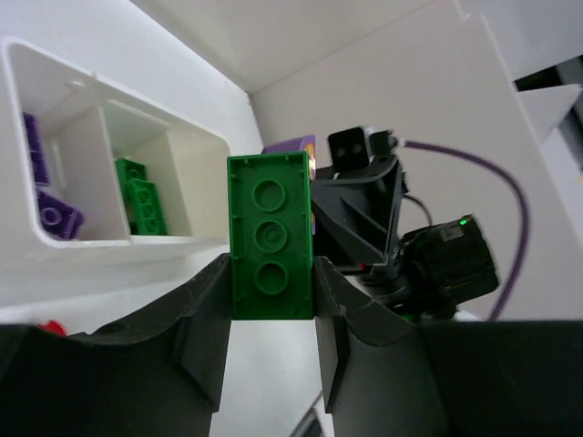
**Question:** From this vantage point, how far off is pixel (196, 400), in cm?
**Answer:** ~8 cm.

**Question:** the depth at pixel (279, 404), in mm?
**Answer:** ~542 mm.

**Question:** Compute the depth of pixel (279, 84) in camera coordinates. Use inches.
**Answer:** ~36 in.

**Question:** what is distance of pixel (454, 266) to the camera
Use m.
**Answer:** ~0.31 m.

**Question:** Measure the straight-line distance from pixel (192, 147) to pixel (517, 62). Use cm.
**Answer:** ~123 cm.

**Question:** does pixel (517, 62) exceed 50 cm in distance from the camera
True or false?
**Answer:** True.

